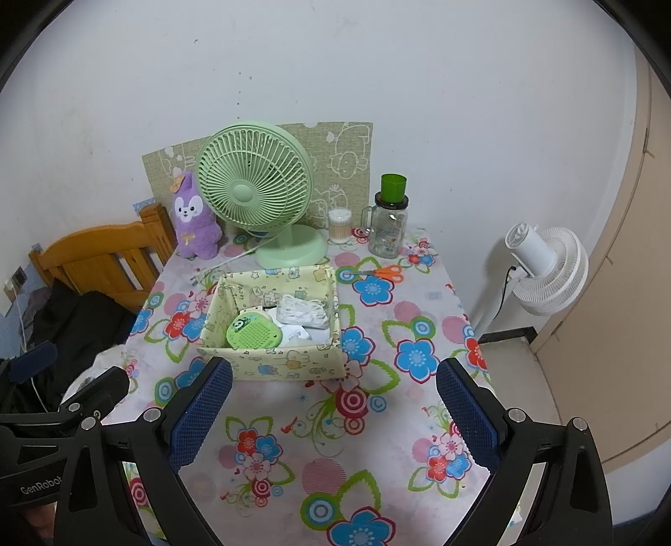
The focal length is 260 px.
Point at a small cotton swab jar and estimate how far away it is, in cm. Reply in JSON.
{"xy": [340, 225], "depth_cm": 59.4}
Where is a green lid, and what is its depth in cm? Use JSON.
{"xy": [394, 189], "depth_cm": 47.1}
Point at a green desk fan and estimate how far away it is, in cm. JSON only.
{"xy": [256, 189], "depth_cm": 37.7}
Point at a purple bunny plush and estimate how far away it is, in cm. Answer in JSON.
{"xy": [194, 223], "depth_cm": 54.2}
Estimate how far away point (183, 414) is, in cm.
7.0
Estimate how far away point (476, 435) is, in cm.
7.0
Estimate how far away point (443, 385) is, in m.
0.104
